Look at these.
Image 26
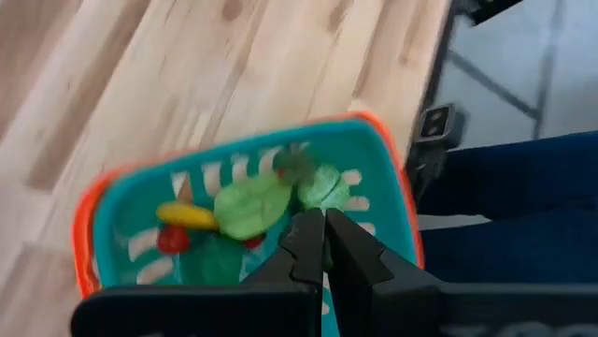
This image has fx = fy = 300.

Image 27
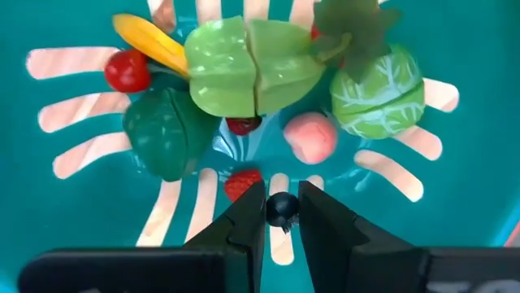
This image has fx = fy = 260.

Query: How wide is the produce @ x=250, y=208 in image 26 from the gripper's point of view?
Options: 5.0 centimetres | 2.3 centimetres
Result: 5.0 centimetres
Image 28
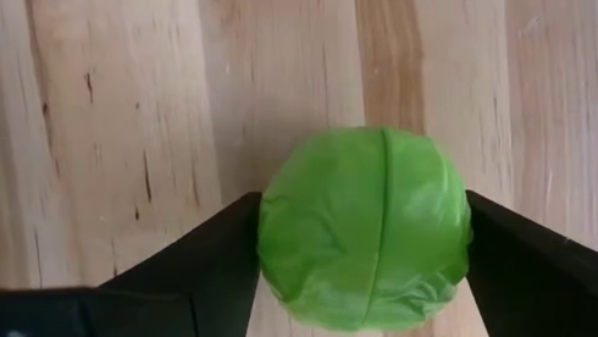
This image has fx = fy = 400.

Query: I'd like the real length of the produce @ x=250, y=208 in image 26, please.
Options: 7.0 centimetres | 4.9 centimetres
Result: 7.0 centimetres
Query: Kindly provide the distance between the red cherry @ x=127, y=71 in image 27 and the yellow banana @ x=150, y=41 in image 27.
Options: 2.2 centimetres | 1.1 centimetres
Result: 2.2 centimetres
